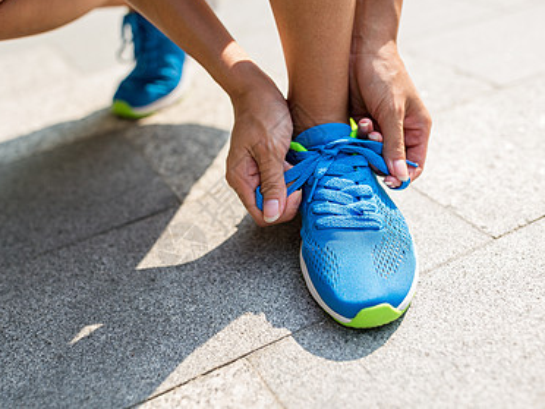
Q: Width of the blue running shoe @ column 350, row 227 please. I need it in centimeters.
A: 8.8
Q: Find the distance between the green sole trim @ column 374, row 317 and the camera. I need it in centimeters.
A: 74.2
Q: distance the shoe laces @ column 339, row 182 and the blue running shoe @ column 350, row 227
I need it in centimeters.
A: 4.6
